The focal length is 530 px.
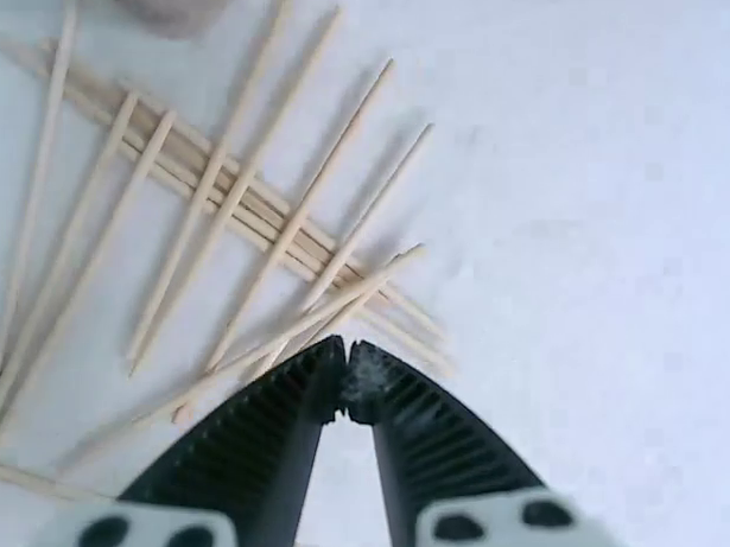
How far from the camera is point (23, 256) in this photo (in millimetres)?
240

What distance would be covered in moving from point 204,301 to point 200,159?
65 mm

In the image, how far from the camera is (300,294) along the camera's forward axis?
9.87 inches

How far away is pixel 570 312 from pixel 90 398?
0.231m

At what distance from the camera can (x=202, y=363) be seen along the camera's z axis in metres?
0.249

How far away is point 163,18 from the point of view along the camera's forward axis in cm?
24.0

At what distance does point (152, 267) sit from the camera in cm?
24.6

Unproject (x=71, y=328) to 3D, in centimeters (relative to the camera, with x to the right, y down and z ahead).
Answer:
(-13.2, 2.5, 24.3)

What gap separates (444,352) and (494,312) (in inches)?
1.25

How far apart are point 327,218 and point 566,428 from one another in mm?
159

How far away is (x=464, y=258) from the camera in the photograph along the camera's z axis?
26.0 cm

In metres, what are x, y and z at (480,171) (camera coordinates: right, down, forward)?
(0.056, -0.050, 0.260)

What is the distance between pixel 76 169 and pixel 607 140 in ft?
0.821

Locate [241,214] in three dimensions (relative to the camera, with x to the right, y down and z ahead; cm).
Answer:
(-5.7, -2.7, 24.6)

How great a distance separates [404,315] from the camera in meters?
0.256

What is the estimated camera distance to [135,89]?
9.53 inches

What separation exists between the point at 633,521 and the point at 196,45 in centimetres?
31.7

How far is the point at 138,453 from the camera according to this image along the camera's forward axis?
9.75 inches
